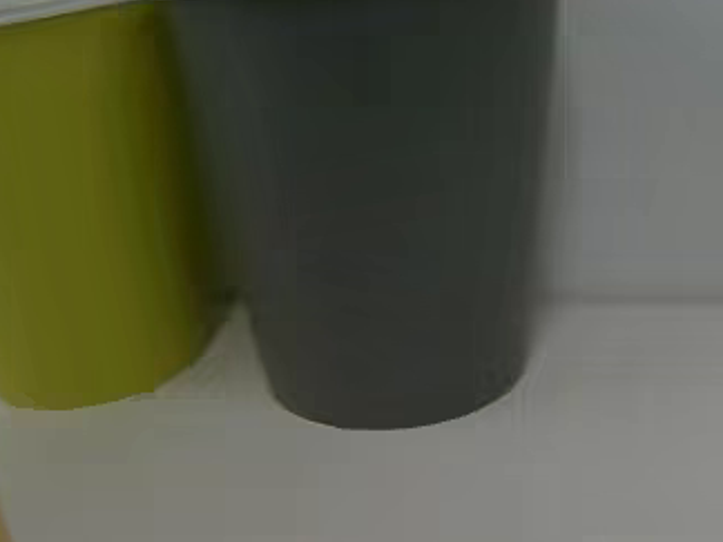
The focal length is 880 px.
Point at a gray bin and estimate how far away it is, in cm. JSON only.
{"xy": [373, 177], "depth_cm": 39.5}
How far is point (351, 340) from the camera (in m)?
0.446
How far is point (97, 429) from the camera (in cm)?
52.6
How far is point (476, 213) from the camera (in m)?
0.414
